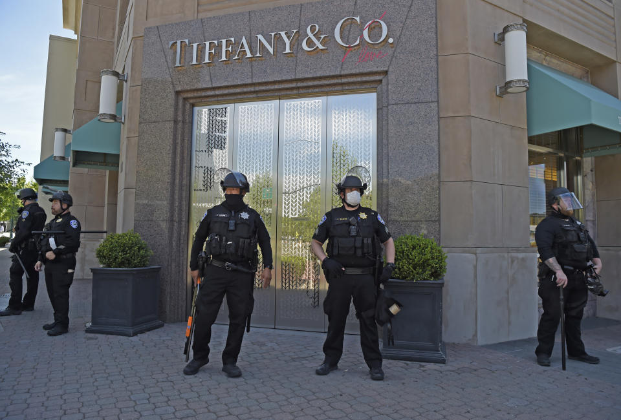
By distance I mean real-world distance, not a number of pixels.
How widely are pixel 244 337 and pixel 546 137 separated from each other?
660 cm

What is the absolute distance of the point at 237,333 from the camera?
4.51m

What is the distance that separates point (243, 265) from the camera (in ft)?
15.3

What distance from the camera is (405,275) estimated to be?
202 inches

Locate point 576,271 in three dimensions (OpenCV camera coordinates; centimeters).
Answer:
(326, 75, 509)

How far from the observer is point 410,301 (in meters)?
5.12

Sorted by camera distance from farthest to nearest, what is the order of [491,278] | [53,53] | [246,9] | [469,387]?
[53,53]
[246,9]
[491,278]
[469,387]

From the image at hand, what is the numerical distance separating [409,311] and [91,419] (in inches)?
138

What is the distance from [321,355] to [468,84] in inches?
172

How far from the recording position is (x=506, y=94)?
252 inches

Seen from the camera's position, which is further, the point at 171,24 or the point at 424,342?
the point at 171,24

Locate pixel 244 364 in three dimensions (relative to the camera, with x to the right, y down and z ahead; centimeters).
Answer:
(-78, 181, 488)

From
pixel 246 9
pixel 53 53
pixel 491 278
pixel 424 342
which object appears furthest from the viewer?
pixel 53 53

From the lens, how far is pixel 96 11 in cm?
1436

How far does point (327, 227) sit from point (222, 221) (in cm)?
118

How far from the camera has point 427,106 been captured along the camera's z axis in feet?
20.2

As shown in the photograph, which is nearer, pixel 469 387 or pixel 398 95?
pixel 469 387

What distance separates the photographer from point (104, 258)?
6.27 meters

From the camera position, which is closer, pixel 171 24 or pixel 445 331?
pixel 445 331

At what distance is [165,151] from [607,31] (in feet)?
29.5

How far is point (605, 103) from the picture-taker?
6.59 metres

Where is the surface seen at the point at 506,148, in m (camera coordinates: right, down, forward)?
(3.01, -0.94, 6.41)

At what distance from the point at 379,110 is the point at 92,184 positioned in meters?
11.1
